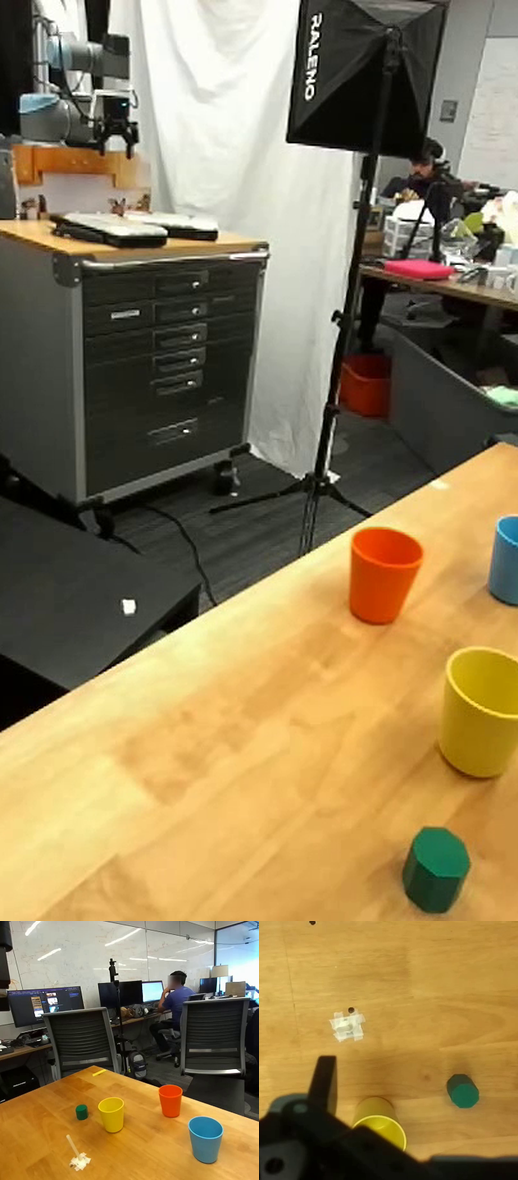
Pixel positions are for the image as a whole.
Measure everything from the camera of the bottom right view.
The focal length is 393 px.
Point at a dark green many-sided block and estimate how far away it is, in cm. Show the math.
Location: (463, 1093)
Edge pixels: (452, 1075), (472, 1106)
Apparent size = √((472 - 452)² + (1106 - 1075)²) = 37 px
Physical size ≈ 5.2 cm
Depth = focal length × physical size / apparent size = 393 × 5.2 / 37 = 55.2 cm
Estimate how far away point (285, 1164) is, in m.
0.115
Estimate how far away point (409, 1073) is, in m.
0.580
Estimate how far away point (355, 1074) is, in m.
0.579
